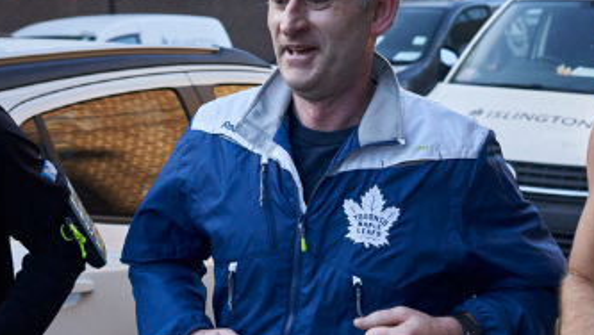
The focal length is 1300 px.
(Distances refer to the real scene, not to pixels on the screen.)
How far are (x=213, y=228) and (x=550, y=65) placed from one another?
6.61 meters

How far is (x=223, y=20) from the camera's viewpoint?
32980mm

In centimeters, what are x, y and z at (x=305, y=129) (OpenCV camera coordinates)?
(2, -8, 272)

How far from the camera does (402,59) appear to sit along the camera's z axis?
49.3 ft

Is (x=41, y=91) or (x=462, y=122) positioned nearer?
(x=462, y=122)

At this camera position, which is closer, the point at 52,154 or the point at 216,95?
the point at 52,154

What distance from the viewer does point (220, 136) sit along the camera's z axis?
2.69 m

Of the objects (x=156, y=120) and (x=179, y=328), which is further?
(x=156, y=120)

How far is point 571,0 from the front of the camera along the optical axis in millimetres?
9440

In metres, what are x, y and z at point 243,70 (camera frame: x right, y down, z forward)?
(-0.19, -0.36, 4.78)

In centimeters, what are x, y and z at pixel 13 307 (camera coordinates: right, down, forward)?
(-61, 30, 283)

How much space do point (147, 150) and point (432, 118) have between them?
1777 mm

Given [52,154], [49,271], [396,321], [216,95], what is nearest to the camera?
[396,321]

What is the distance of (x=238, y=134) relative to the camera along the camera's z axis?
265 cm

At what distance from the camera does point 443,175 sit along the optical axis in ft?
8.46

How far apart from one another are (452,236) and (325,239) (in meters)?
0.25

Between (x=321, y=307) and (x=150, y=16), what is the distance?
13.2 meters

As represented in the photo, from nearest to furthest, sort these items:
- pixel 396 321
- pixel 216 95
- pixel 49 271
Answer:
pixel 396 321 < pixel 49 271 < pixel 216 95

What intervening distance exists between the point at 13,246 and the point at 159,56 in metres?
1.07

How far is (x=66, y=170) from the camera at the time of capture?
394 cm

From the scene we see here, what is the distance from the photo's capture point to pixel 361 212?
2.52 m

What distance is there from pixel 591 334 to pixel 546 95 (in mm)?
6267

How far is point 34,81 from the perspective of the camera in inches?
153
